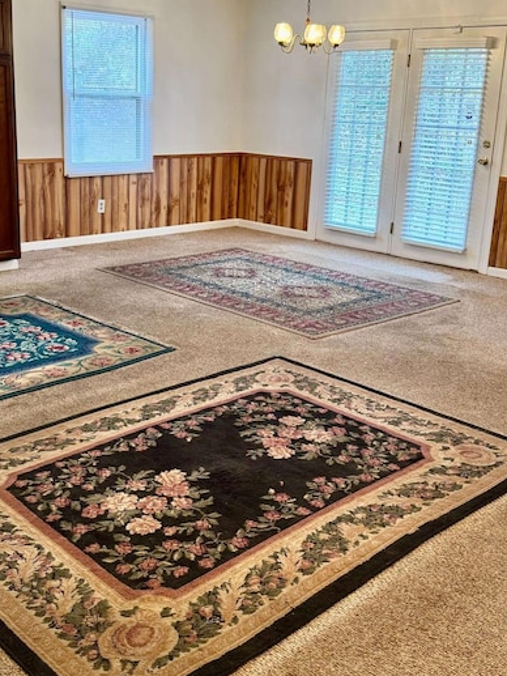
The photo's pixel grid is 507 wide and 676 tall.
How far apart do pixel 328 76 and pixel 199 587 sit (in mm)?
6056

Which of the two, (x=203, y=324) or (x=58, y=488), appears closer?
(x=58, y=488)

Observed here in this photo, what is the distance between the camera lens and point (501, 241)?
6.36m

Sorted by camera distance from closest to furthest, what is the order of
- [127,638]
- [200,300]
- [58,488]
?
[127,638], [58,488], [200,300]

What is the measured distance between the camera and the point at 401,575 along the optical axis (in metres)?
2.32

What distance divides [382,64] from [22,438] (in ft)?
17.1

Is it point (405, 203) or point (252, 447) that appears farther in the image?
point (405, 203)

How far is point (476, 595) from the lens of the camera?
2248mm

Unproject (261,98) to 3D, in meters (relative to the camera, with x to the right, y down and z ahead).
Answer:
(0.09, -2.58, 7.84)

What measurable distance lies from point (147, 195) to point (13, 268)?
1964 millimetres

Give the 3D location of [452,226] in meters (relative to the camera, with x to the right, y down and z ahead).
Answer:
(1.75, -0.99, 6.60)

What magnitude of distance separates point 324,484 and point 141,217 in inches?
202

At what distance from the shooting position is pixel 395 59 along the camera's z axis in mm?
6665

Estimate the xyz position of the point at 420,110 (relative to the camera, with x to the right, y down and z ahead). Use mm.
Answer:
(1485, -2034, 6587)

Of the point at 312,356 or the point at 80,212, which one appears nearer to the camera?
the point at 312,356

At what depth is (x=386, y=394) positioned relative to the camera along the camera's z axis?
12.1 feet

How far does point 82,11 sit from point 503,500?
557cm

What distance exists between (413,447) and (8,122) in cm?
407

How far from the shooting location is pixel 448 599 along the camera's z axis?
2.23m

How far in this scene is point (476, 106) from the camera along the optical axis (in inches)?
246

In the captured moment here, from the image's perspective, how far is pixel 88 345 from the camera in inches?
163

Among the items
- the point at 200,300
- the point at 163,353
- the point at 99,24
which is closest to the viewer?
the point at 163,353

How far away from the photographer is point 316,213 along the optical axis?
7618 millimetres
